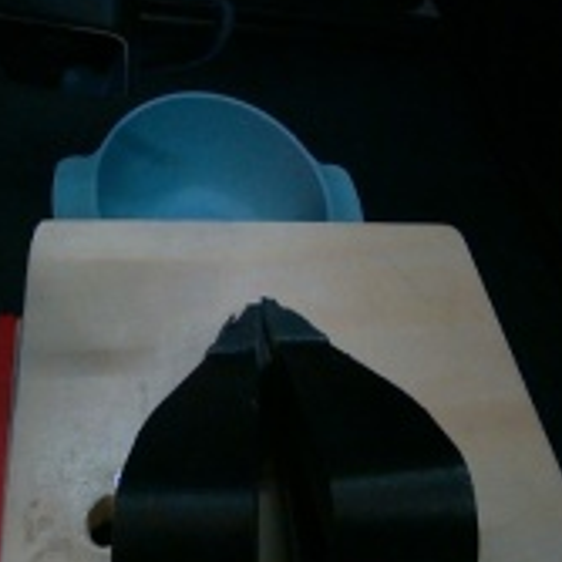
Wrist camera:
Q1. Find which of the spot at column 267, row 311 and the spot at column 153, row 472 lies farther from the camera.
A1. The spot at column 267, row 311

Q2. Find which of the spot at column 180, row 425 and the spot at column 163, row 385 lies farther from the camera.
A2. The spot at column 163, row 385

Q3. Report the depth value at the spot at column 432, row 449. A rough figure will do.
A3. 8cm

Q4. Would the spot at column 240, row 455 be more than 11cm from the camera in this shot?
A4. No

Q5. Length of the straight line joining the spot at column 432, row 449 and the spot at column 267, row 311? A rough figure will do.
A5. 6cm

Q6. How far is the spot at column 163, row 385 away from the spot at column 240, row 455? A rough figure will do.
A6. 8cm

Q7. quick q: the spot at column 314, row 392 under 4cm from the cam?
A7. No

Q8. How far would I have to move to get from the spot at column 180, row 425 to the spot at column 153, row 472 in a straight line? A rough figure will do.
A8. 1cm

